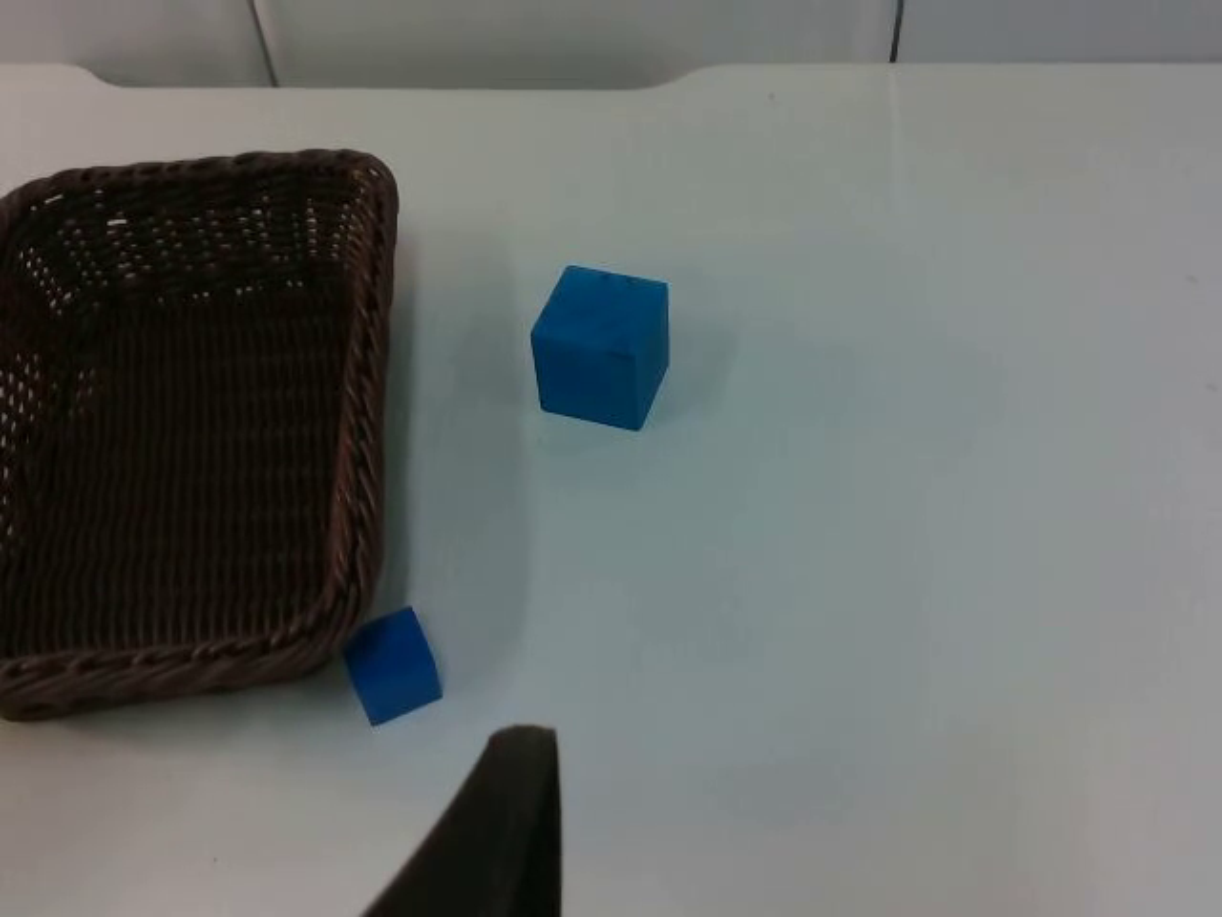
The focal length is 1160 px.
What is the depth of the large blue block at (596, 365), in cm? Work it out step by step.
Actual size: about 6.7 cm
Opposite edges: (586, 420), (613, 274)
Size in pixels = sqrt((613 - 586)^2 + (420 - 274)^2) = 148 px
Depth = focal length * actual size / size in pixels = 1160 * 6.7 / 148 = 52.5 cm
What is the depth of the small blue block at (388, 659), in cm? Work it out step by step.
Actual size: about 3.7 cm
Opposite edges: (372, 622), (411, 711)
Size in pixels = sqrt((411 - 372)^2 + (711 - 622)^2) = 97 px
Depth = focal length * actual size / size in pixels = 1160 * 3.7 / 97 = 44.2 cm
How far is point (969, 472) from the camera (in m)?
0.503
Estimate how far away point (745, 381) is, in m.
0.548
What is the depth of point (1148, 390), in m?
0.530
